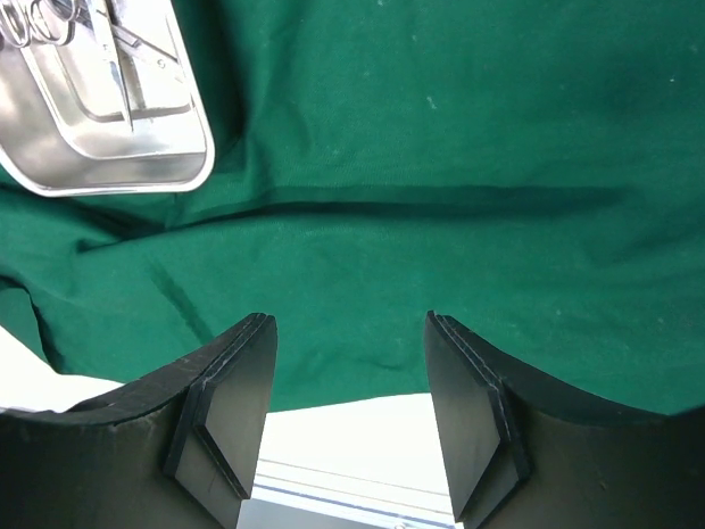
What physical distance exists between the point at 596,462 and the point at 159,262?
284mm

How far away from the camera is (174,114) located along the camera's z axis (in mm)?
267

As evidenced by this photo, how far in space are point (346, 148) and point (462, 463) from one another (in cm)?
18.3

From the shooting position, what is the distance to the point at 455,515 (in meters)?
0.112

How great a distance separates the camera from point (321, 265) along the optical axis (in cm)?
27.6

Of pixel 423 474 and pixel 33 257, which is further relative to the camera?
pixel 423 474

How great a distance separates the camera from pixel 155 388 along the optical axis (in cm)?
8.3

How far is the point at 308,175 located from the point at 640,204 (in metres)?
0.173

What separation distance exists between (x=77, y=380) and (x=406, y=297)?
40.4 centimetres

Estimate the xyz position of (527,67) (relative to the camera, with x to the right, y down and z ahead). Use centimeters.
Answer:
(7.9, -8.9, 20.0)

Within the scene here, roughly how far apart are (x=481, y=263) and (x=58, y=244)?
29.1 centimetres

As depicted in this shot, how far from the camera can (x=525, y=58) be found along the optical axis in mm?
198

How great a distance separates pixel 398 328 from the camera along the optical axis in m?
0.306

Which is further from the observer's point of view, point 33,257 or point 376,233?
point 33,257

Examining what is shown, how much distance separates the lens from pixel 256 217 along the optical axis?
25.9 centimetres

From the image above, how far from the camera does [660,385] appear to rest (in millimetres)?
269

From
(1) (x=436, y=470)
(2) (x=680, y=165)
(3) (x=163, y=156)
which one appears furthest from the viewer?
(1) (x=436, y=470)

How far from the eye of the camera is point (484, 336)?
28.4 cm

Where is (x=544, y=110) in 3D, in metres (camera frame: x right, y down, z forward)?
(0.089, -0.072, 0.207)

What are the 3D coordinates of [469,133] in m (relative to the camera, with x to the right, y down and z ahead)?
(0.058, -0.065, 0.223)

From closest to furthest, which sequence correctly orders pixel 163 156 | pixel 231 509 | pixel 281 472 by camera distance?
pixel 231 509, pixel 163 156, pixel 281 472

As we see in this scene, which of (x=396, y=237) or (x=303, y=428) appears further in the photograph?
(x=303, y=428)

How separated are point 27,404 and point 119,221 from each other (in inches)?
15.68
